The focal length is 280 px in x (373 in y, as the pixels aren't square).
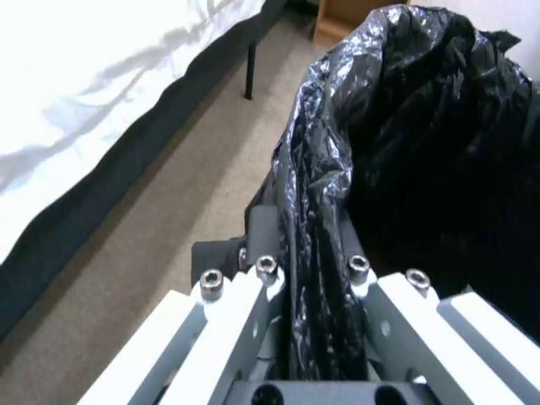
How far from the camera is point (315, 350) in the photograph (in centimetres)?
9.1

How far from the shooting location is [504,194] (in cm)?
19.3

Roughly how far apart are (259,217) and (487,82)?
0.536 ft

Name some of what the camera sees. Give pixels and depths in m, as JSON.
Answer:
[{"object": "trash bin", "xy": [427, 140], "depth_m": 0.185}]

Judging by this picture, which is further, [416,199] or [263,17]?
[263,17]

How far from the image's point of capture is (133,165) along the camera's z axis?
1.256 ft

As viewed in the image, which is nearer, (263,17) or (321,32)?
(263,17)

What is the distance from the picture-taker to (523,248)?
193 mm

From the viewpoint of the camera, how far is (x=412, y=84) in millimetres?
161

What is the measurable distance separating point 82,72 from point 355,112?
0.21 meters

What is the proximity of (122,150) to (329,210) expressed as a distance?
32.8 cm

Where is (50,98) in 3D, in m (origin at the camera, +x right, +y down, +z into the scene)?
(-0.159, -0.057, 0.199)

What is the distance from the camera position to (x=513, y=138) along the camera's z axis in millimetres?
178

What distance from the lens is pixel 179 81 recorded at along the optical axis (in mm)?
440

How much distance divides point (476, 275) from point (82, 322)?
1.826ft

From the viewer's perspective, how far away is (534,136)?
173 mm

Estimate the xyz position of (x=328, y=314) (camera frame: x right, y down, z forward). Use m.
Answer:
(0.020, 0.027, 0.090)

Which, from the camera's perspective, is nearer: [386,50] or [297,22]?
[386,50]
